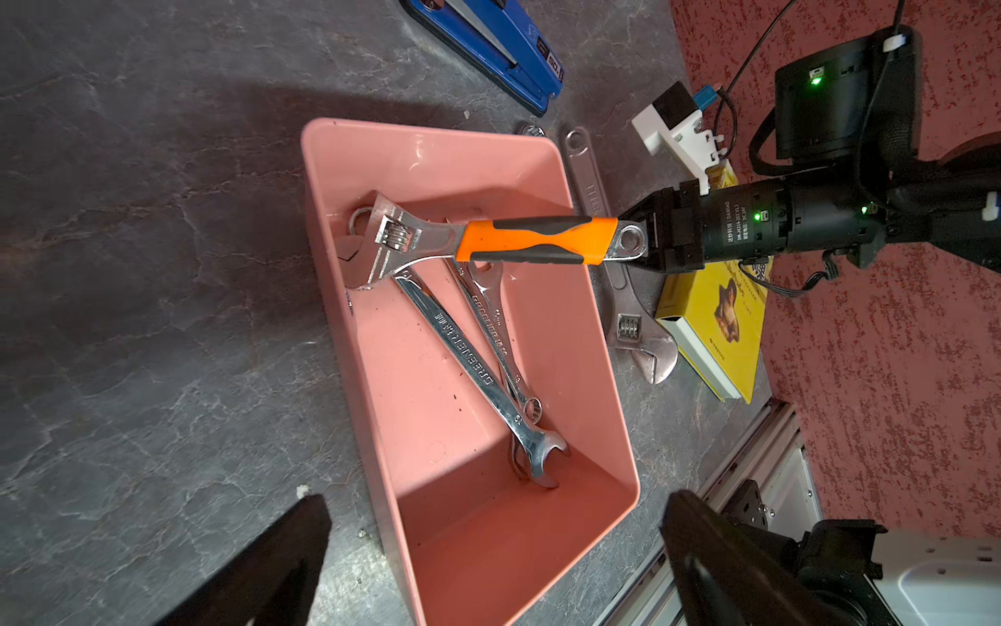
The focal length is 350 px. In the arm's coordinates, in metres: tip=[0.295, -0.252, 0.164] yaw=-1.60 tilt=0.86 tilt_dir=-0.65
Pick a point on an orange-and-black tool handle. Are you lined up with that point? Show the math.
Orange-and-black tool handle: pixel (571, 240)
Where the gripper would land if it went straight down: (359, 439)
Gap right in the image ≈ 0.097 m
Gap up in the image ≈ 0.113 m
Image right, in the arm's axes = (cos(yaw), sin(yaw)) = (cos(-1.60), sin(-1.60)) = (-0.029, -1.000)
Image up, in the arm's axes = (-sin(yaw), cos(yaw)) = (1.000, -0.029)
Move = gap right * image right + gap up * image up = 0.097 * (-0.029, -1.000) + 0.113 * (1.000, -0.029) = (0.110, -0.100) m
New position = tip + move = (0.295, -0.252) + (0.110, -0.100) = (0.405, -0.352) m
Distance to move = sqrt(0.110^2 + (-0.100)^2) = 0.149 m
Lined up (within 0.02 m)? 0.149 >= 0.02, so no
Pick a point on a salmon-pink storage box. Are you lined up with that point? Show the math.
Salmon-pink storage box: pixel (485, 538)
Where the gripper would land if it went straight down: (359, 439)
Gap right in the image ≈ 0.077 m
Gap up in the image ≈ -0.061 m
Image right, in the arm's axes = (cos(yaw), sin(yaw)) = (cos(-1.60), sin(-1.60)) = (-0.029, -1.000)
Image up, in the arm's axes = (-sin(yaw), cos(yaw)) = (1.000, -0.029)
Move = gap right * image right + gap up * image up = 0.077 * (-0.029, -1.000) + (-0.061) * (1.000, -0.029) = (-0.063, -0.075) m
New position = tip + move = (0.295, -0.252) + (-0.063, -0.075) = (0.232, -0.327) m
Distance to move = sqrt((-0.063)^2 + (-0.075)^2) = 0.098 m
Lined up (within 0.02 m)? 0.098 >= 0.02, so no
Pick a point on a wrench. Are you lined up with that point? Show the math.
Wrench: pixel (634, 333)
Where the gripper would land if it went straight down: (359, 439)
Gap right in the image ≈ 0.263 m
Gap up in the image ≈ 0.079 m
Image right, in the arm's axes = (cos(yaw), sin(yaw)) = (cos(-1.60), sin(-1.60)) = (-0.029, -1.000)
Image up, in the arm's axes = (-sin(yaw), cos(yaw)) = (1.000, -0.029)
Move = gap right * image right + gap up * image up = 0.263 * (-0.029, -1.000) + 0.079 * (1.000, -0.029) = (0.071, -0.265) m
New position = tip + move = (0.295, -0.252) + (0.071, -0.265) = (0.366, -0.517) m
Distance to move = sqrt(0.071^2 + (-0.265)^2) = 0.274 m
Lined up (within 0.02 m)? 0.274 >= 0.02, so no
